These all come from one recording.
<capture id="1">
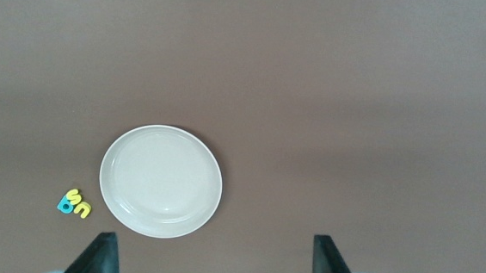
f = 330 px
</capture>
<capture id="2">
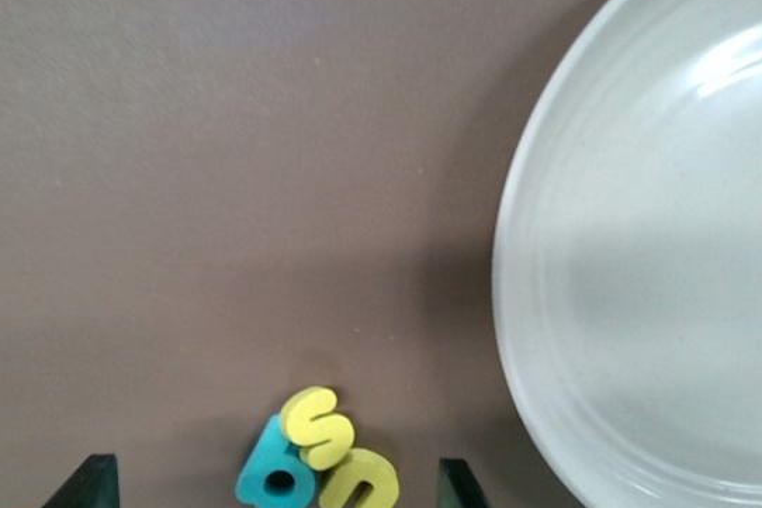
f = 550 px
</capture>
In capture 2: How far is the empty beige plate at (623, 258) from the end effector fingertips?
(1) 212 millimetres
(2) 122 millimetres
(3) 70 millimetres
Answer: 2
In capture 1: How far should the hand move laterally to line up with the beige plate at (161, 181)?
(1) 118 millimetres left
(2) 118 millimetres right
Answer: 1
